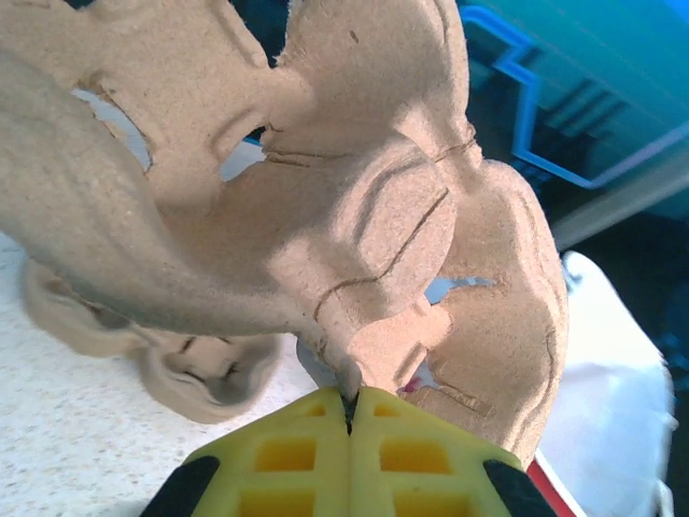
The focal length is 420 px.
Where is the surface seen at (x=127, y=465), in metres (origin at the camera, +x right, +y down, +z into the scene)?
(-0.187, 0.180, 0.358)

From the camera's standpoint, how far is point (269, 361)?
378 millimetres

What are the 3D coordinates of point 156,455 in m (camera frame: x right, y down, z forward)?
(-0.169, 0.177, 0.373)

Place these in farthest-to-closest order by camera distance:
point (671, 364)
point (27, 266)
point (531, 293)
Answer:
point (671, 364) → point (27, 266) → point (531, 293)

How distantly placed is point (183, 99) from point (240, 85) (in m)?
0.014

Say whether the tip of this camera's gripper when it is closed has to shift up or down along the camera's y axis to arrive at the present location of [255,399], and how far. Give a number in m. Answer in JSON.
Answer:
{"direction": "down", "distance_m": 0.087}

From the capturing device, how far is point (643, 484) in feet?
1.016

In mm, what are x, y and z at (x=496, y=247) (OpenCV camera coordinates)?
(47, -3, 130)

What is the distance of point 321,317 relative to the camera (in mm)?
87

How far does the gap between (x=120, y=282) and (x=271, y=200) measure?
36 millimetres

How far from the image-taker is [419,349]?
157 millimetres

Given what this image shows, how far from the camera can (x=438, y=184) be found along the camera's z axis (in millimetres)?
97

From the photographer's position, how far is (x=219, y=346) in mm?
400

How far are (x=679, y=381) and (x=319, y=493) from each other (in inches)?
34.69

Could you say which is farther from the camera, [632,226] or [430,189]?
[632,226]

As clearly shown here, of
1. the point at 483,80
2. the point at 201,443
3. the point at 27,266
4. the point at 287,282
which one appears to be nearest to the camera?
the point at 287,282

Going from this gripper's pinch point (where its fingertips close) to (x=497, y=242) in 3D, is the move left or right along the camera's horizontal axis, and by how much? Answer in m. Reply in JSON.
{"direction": "right", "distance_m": 0.046}

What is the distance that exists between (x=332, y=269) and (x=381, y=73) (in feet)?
0.171

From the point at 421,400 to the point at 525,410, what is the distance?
3.7 cm

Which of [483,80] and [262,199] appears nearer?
[262,199]

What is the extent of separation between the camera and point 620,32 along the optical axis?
52.0 centimetres

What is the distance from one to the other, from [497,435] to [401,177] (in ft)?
0.341

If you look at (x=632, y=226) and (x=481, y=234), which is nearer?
(x=481, y=234)

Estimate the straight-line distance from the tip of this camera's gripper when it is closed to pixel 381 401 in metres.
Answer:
0.014

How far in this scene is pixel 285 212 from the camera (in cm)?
8.8

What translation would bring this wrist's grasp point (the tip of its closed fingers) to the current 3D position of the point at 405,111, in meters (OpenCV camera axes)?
(0.014, -0.070, 0.010)

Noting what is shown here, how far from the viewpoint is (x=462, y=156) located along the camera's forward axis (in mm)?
109
